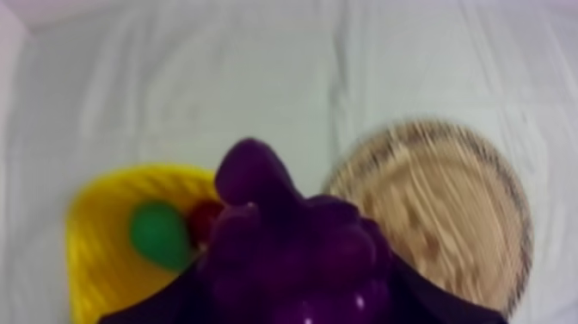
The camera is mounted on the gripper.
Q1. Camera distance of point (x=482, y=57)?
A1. About 47.1 cm from the camera.

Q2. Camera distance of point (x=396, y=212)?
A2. About 40.4 cm from the camera.

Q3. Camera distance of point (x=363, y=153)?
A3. About 42.0 cm from the camera.

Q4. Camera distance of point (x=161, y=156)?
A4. About 42.0 cm from the camera.

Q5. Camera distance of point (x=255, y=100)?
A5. About 44.0 cm from the camera.

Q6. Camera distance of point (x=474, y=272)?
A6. About 38.1 cm from the camera.

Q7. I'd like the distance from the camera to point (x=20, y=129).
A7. Point (x=20, y=129) sits about 42.7 cm away.

